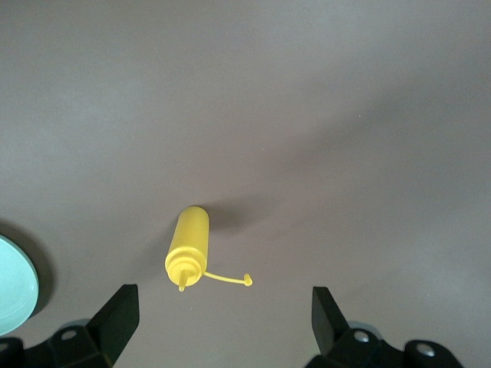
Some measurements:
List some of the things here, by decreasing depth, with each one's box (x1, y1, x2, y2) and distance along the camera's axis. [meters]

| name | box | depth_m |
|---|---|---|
| turquoise plate | [0, 235, 39, 336] | 0.462 |
| yellow squeeze bottle | [165, 206, 252, 291] | 0.330 |

